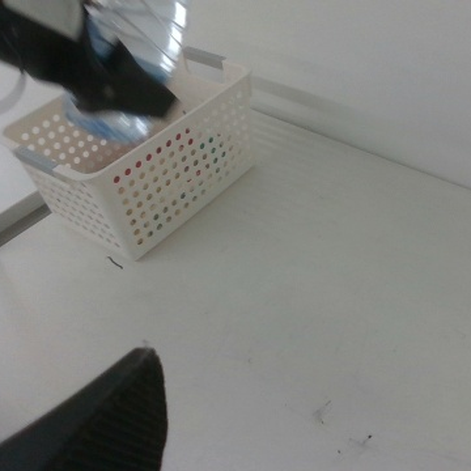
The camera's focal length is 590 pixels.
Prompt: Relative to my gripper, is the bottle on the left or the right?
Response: left

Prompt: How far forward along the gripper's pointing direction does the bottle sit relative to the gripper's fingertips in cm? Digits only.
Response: 35.6

